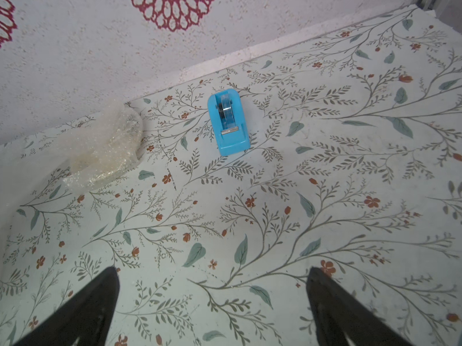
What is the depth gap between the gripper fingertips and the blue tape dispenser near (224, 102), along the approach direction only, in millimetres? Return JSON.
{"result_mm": 248}
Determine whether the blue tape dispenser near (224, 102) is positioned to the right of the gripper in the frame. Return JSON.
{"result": true}
